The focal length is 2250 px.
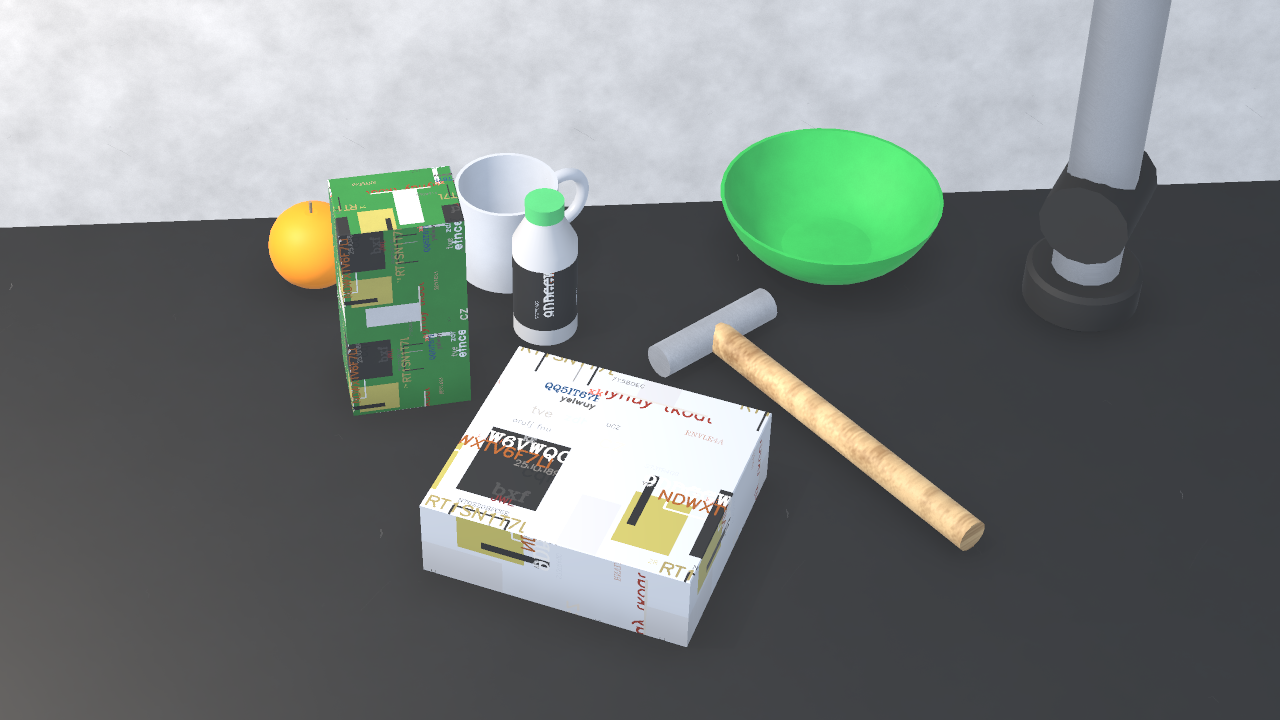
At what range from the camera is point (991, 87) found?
2261mm

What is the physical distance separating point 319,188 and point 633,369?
2.133 ft

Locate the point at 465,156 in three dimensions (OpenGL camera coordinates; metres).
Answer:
(-0.175, 0.204, -2.260)

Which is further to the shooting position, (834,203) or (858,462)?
(834,203)

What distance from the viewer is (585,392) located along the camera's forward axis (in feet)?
5.303

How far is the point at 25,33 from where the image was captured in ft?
6.949

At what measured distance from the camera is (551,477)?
1551 mm

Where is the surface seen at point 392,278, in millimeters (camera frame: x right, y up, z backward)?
(-177, 58, -1606)

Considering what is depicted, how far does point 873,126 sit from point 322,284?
0.726 metres

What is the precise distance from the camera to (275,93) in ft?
7.180

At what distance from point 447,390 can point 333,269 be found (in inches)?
5.99

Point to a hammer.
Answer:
(810, 409)

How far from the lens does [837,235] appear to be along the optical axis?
1.855 m

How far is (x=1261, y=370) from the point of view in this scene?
68.85 inches

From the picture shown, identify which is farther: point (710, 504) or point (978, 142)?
point (978, 142)

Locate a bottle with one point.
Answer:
(545, 271)

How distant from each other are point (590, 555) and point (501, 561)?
7.2 cm

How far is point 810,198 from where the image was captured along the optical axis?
1.880m

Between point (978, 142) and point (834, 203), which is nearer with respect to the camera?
point (834, 203)
